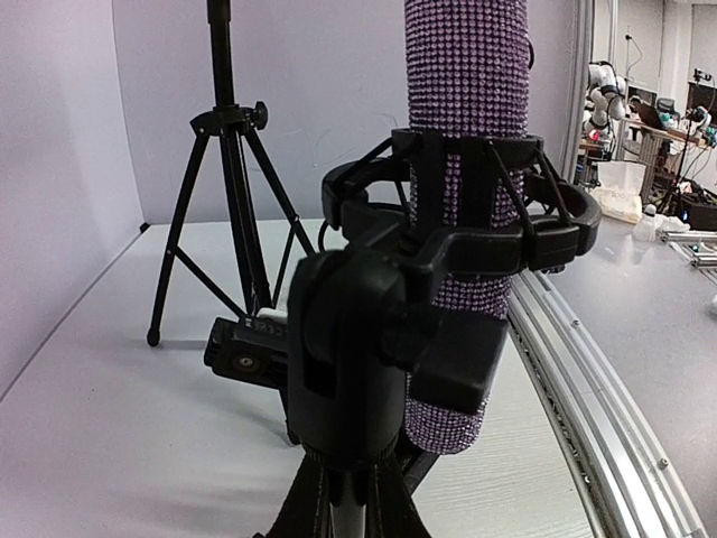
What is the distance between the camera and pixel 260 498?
29.7 centimetres

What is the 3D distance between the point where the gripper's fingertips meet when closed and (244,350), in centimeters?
11.7

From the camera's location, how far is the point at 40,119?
18.53 inches

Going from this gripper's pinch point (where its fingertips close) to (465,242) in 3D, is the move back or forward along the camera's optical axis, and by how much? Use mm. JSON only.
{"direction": "forward", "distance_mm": 26}

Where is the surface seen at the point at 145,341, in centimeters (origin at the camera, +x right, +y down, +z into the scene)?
(-28.9, 11.2, 48.5)

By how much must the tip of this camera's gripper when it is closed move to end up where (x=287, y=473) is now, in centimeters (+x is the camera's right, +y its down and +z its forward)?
(-5.7, 14.7, 22.9)

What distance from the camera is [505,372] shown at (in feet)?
1.399

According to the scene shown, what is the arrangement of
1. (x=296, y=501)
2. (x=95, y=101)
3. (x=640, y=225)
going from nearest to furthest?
(x=296, y=501) → (x=95, y=101) → (x=640, y=225)

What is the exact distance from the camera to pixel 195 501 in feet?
0.946

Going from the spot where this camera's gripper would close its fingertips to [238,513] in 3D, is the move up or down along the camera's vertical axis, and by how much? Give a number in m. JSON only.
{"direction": "down", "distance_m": 0.171}

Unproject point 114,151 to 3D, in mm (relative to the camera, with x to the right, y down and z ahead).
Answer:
(-522, -248, 723)

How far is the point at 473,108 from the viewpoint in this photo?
0.121m

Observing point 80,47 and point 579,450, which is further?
point 80,47

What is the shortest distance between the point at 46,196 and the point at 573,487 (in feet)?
2.748

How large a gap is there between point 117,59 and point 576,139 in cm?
109.0

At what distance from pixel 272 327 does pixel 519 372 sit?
34.6 centimetres

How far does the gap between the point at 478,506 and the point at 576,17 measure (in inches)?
37.30

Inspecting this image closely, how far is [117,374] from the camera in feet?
1.394

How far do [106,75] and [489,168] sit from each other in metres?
0.860

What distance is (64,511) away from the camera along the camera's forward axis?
0.250 m

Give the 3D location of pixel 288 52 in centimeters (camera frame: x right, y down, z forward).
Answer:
(-12.3, -43.4, 70.2)

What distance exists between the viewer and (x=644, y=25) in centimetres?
259.1

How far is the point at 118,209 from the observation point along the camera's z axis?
74.9 cm

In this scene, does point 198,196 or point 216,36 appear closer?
point 216,36

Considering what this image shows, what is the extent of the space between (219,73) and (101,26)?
1.902 ft

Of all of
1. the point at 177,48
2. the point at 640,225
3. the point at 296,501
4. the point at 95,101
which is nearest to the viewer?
the point at 296,501

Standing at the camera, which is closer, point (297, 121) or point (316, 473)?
point (316, 473)
